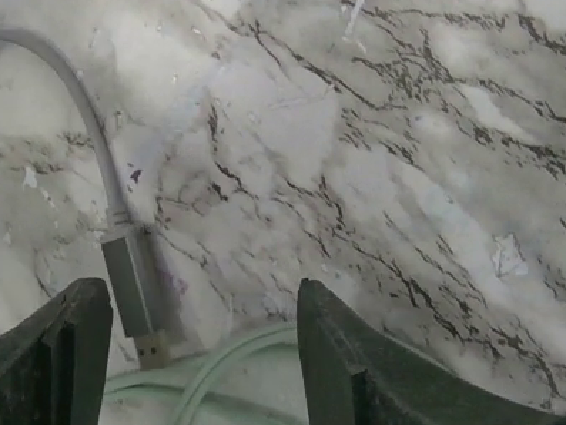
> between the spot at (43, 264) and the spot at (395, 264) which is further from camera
spot at (43, 264)
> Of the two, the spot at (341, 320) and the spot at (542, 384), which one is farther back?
spot at (542, 384)
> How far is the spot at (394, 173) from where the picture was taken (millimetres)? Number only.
172
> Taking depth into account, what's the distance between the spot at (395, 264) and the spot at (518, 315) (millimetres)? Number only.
34
